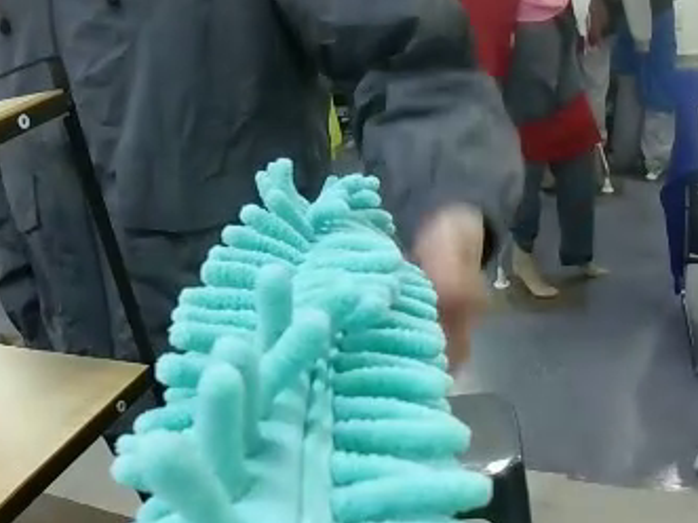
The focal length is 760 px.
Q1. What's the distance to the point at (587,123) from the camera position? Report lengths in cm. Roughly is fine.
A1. 224

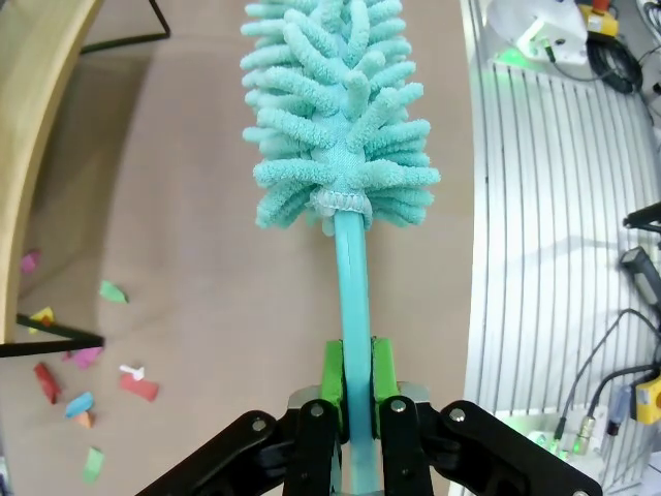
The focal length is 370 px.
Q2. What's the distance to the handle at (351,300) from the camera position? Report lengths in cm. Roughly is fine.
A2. 12

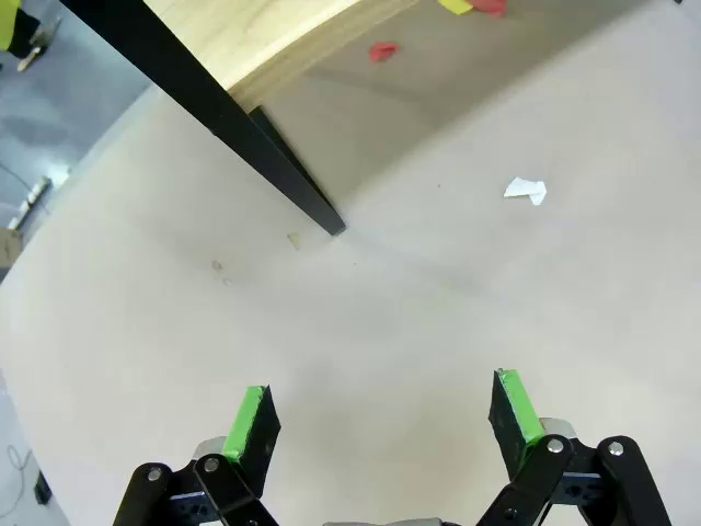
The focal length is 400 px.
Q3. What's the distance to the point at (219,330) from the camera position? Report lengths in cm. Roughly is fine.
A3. 26

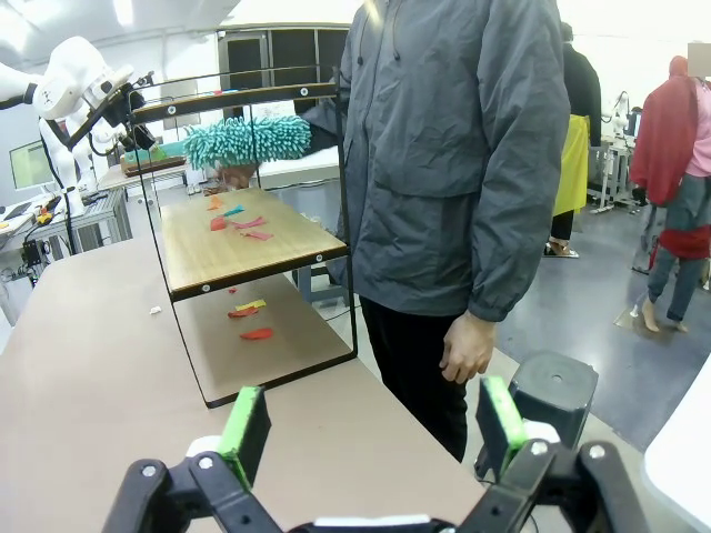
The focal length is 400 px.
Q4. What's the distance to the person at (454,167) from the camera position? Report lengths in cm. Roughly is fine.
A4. 54

